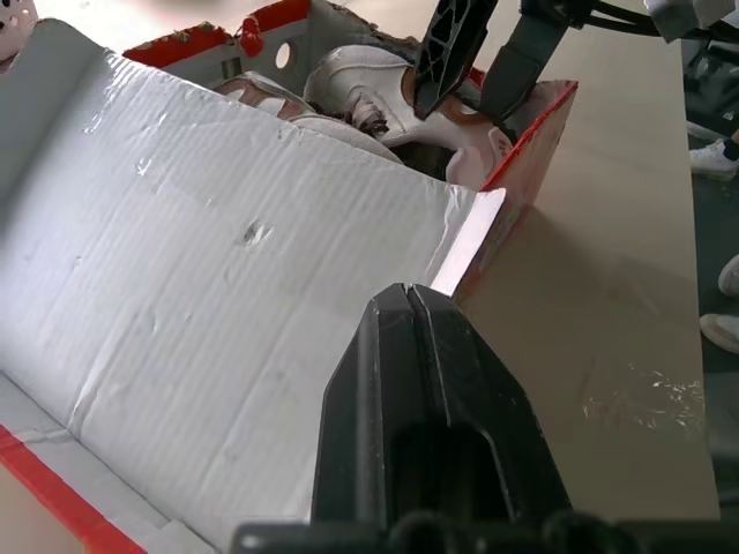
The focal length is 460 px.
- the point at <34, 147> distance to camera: 19.8 cm
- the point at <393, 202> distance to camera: 15.0 cm
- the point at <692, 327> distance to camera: 24.1 cm
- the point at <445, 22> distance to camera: 20.4 cm
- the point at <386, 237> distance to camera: 14.6 cm
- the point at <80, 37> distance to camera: 19.9 cm
